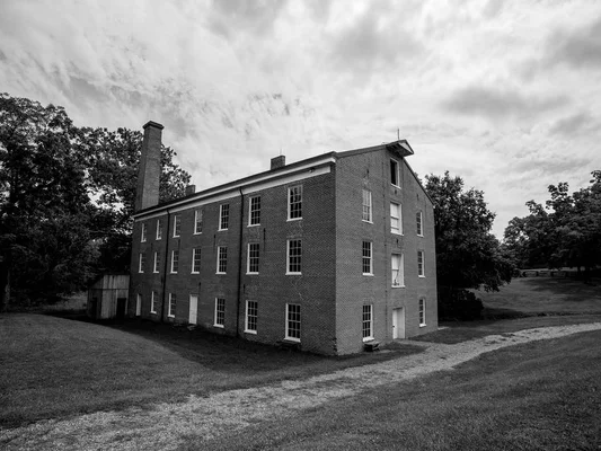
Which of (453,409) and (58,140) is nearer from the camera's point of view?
(453,409)

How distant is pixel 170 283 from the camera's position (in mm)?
29092

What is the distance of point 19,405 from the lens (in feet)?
29.4

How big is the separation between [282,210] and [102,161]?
82.7ft

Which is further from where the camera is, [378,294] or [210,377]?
[378,294]

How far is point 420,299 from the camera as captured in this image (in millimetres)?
24860

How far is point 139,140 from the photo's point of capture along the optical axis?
4551cm

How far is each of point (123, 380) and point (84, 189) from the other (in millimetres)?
23794

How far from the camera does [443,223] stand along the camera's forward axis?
3524cm

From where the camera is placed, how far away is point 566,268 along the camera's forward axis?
219ft

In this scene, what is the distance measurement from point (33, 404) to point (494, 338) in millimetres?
23500

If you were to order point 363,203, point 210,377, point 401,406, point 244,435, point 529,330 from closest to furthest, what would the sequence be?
point 244,435 < point 401,406 < point 210,377 < point 363,203 < point 529,330

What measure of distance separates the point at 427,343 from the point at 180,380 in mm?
14812

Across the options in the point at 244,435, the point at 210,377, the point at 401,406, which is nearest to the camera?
the point at 244,435

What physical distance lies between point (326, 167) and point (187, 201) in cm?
1413

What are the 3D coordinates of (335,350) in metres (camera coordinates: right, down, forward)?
(1.63, 5.83, 16.71)

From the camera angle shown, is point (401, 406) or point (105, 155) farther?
point (105, 155)

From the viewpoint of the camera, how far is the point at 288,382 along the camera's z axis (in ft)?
41.2

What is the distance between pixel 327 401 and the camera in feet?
34.0

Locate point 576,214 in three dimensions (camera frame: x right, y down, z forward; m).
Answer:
(40.19, -1.56, 53.00)

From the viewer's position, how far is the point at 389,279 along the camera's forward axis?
21529mm

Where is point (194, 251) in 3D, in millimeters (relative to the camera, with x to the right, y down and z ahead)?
(-8120, 2030, 27037)

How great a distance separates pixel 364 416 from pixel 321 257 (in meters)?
10.1
